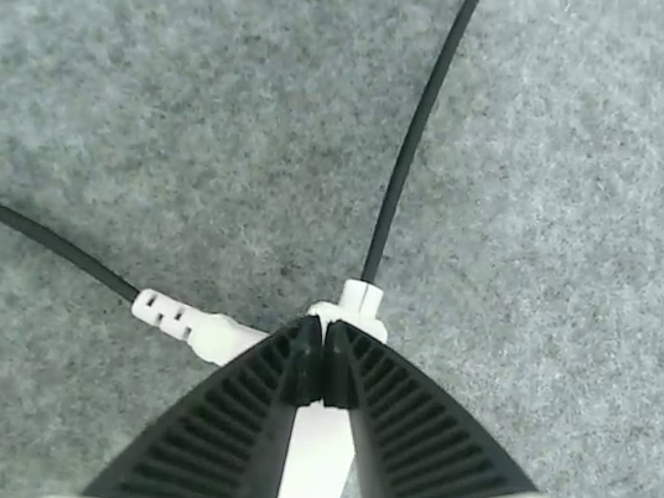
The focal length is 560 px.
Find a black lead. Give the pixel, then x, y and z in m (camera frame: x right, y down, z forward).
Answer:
(45,240), at (-0.066, -0.002, 0.132)

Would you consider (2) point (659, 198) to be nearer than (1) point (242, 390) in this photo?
No

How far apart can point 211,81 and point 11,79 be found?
0.147 feet

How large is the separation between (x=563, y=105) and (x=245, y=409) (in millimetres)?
118

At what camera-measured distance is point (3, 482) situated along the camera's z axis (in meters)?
0.136

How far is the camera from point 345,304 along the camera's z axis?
142 mm

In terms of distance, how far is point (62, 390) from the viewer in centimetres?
13.7

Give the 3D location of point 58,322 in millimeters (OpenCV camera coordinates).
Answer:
(-65, 17, 136)

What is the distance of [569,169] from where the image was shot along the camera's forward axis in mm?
156

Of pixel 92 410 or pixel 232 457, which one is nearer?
pixel 232 457

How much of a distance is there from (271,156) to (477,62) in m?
0.061

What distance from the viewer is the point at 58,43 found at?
133 mm

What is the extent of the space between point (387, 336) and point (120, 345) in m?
0.067

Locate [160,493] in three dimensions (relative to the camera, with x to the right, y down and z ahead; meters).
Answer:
(-0.024, 0.034, 0.080)

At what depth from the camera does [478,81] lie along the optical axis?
0.151 metres

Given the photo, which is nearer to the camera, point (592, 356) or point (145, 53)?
point (145, 53)

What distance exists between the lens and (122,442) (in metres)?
0.140

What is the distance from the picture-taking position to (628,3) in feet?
0.512
